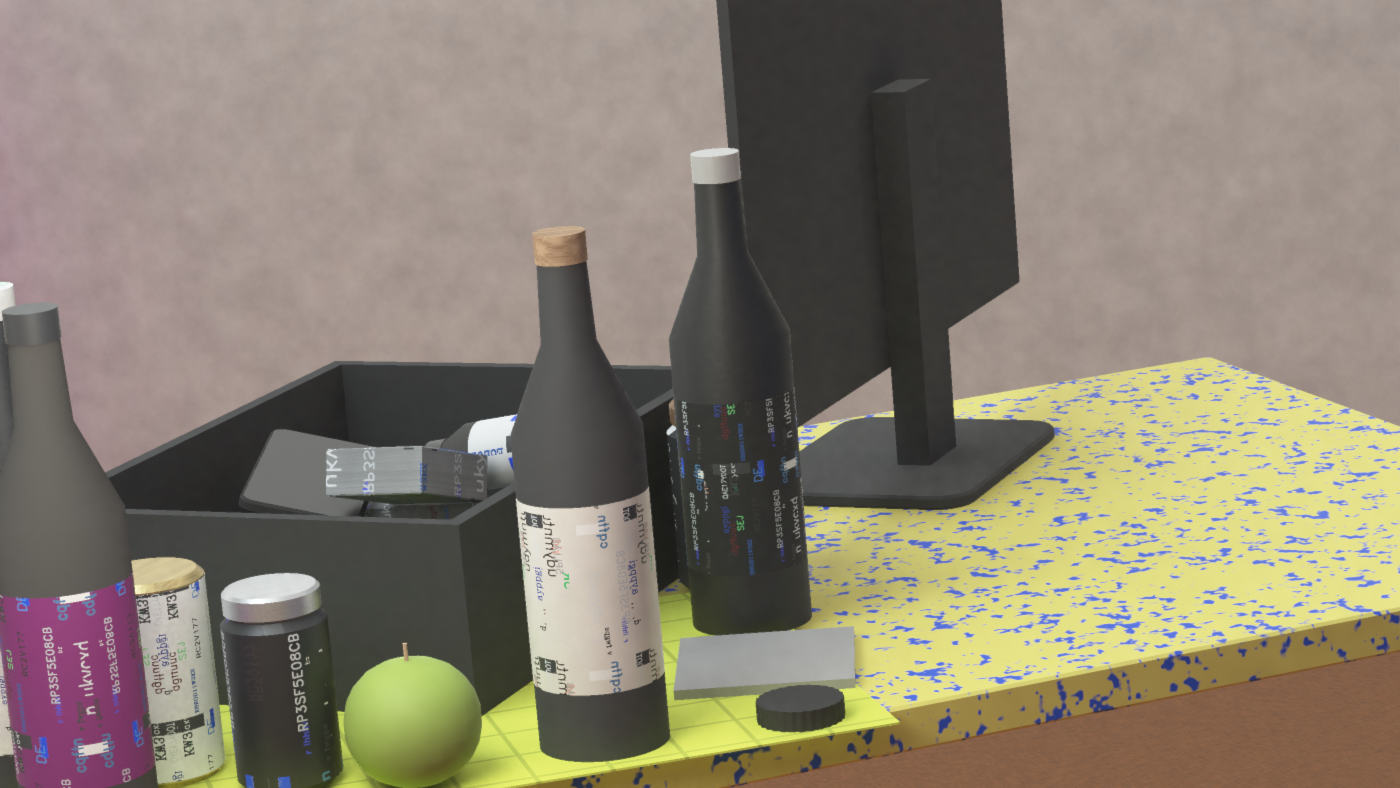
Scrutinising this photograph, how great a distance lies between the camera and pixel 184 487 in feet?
8.422

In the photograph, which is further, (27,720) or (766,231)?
(766,231)

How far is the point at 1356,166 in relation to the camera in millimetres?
5400

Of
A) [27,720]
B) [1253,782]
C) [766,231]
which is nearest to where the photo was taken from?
[27,720]

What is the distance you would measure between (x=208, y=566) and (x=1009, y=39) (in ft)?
10.440

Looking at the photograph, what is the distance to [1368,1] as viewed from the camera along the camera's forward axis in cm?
534.5

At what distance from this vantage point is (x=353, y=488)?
246.2 cm

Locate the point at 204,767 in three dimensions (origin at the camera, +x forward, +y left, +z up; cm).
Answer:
(224.6, 28.5, -21.5)

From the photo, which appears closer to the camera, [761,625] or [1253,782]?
[761,625]

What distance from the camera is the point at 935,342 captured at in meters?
2.796

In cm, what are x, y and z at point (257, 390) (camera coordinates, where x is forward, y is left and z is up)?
(565.4, 64.0, 0.5)

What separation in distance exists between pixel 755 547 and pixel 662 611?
11.2cm

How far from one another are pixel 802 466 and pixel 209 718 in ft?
2.255

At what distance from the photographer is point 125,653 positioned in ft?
6.966

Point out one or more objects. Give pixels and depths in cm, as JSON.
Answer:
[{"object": "bottle", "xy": [585, 531], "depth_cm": 219.5}, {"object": "box", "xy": [406, 475], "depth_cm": 244.5}]

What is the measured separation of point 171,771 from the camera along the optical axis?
223.6 centimetres

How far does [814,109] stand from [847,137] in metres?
0.063

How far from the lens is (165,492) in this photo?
2.545 m
